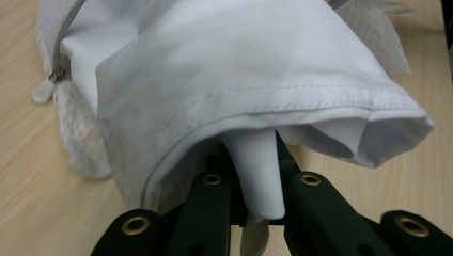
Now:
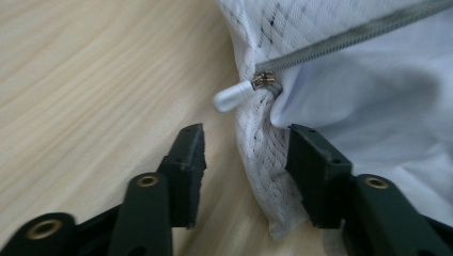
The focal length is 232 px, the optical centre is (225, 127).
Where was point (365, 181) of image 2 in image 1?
on the gripper
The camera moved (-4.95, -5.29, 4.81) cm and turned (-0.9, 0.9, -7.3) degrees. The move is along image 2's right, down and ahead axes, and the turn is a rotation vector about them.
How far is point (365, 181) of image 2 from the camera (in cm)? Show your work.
Match in image 1: it moves with the camera, so can't triangulate
Estimated depth ≈ 6.7 cm
